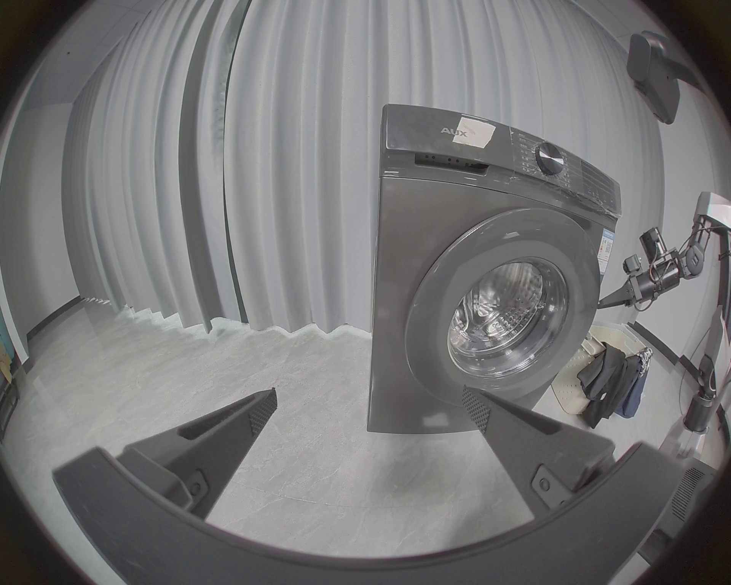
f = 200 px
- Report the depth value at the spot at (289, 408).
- Depth: 0.644 m.
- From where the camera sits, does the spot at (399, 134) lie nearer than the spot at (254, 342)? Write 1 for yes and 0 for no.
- 1
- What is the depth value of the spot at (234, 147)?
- That's 0.668 m.
